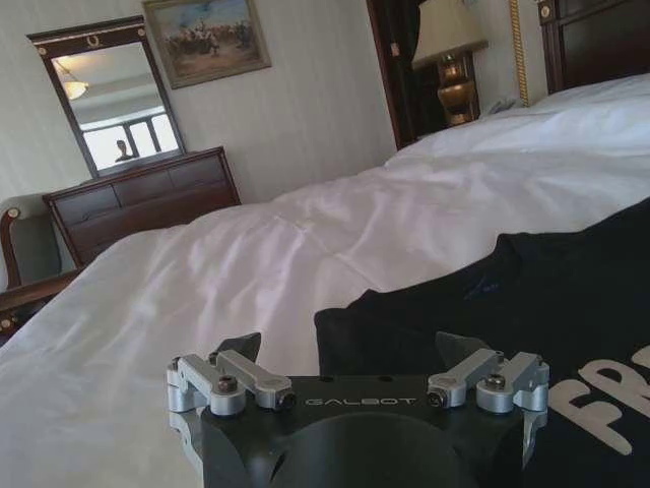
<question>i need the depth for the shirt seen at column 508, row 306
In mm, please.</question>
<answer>~335 mm</answer>
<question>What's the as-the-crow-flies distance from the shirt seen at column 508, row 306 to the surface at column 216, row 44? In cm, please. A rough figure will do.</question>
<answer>~334 cm</answer>
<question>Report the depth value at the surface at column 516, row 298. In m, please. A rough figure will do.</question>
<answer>~0.34 m</answer>
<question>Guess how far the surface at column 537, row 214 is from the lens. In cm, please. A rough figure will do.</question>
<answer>~54 cm</answer>
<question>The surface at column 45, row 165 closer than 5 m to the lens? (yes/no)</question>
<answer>yes</answer>
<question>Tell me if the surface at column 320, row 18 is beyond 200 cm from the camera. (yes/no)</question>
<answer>yes</answer>
